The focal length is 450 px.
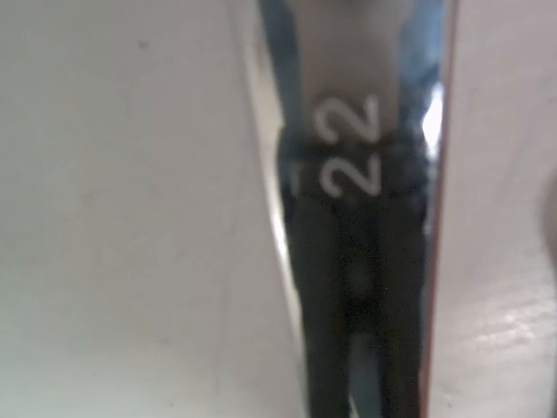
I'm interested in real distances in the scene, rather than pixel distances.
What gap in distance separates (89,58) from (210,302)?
4.2cm

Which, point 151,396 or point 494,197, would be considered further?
point 151,396

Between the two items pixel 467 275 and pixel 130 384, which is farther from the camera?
pixel 130 384

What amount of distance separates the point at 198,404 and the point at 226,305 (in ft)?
0.089

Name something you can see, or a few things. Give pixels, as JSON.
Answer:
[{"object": "large chrome wrench", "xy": [350, 21]}]

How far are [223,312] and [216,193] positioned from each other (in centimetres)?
2.3

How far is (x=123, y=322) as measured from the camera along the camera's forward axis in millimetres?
98

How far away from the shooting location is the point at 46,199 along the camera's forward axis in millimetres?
92

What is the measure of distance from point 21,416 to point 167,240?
0.201 ft

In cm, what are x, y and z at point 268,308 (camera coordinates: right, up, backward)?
(-0.2, -1.9, -9.0)

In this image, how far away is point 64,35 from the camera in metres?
0.081

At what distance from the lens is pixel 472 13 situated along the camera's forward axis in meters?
0.063

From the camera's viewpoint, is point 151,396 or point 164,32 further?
point 151,396

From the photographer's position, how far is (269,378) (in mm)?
97

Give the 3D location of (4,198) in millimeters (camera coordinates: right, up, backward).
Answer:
(-46, 1, -94)

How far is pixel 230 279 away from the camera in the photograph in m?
0.089

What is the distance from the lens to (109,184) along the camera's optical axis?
8.8cm

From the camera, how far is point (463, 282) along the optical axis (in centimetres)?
7.9
